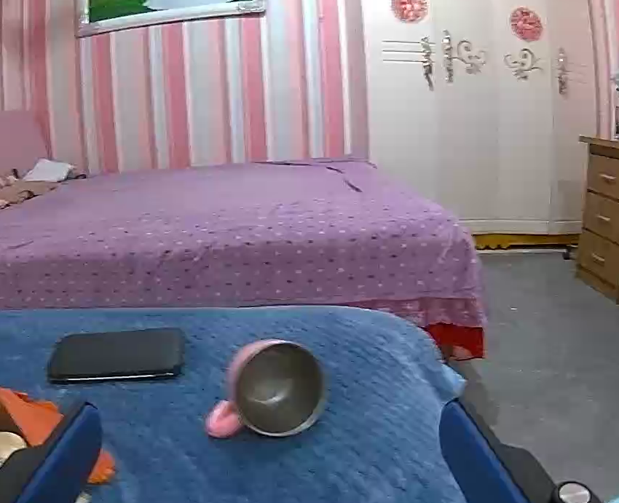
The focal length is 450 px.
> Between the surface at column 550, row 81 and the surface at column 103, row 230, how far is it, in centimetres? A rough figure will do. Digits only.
256
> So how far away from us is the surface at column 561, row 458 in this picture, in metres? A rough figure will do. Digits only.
0.90
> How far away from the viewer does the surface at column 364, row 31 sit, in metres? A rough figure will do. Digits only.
2.21
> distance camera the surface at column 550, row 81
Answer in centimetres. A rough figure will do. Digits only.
232
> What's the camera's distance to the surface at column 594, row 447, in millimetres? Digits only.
909
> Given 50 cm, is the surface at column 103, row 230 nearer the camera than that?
no
